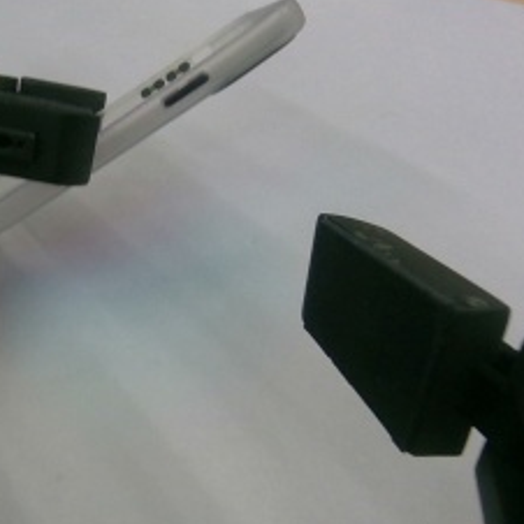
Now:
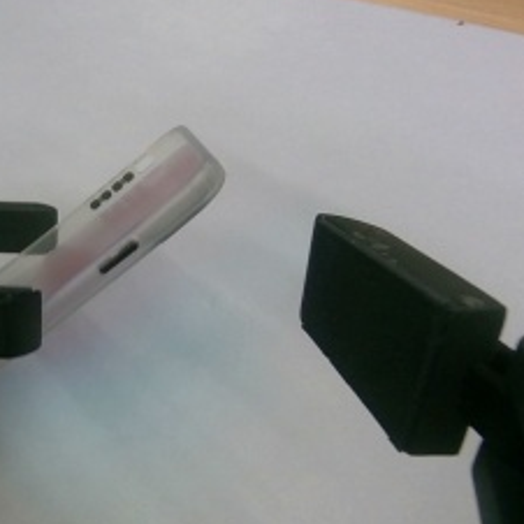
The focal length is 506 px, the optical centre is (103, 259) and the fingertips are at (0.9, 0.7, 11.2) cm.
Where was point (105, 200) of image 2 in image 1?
[156, 89]
